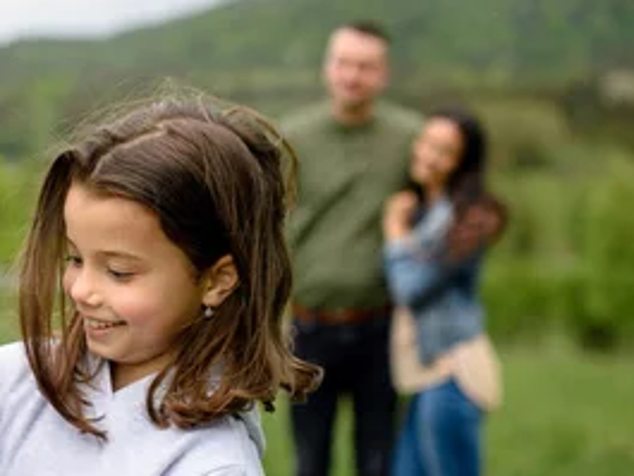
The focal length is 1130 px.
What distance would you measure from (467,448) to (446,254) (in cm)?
73

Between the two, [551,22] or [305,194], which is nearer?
[305,194]

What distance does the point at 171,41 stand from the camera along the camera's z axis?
63.0 feet

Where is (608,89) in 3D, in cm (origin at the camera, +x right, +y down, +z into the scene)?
(729, -371, 2955)

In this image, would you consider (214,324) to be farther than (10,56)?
No

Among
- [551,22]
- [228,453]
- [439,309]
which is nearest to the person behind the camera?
[228,453]

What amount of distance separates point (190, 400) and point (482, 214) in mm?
2725

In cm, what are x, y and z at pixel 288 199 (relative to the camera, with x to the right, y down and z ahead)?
(-5, -6, 184)

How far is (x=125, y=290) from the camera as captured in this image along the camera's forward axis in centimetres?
156

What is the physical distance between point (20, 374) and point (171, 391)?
30cm

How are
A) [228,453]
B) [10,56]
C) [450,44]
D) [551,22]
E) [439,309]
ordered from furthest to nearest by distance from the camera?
[551,22]
[450,44]
[10,56]
[439,309]
[228,453]

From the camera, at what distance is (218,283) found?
165 centimetres

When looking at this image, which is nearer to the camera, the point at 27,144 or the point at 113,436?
the point at 113,436

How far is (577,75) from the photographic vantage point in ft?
92.5

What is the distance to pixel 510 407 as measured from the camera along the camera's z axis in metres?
10.1

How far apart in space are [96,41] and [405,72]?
718cm

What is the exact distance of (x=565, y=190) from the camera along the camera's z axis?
2797 cm

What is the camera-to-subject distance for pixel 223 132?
5.40 feet

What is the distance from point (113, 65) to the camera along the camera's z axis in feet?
55.1

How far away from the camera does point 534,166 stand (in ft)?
91.4

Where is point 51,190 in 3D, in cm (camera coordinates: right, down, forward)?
(-41, -7, 171)

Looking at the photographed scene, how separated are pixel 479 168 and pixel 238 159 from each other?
8.89ft

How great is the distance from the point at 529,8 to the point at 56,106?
1324 cm
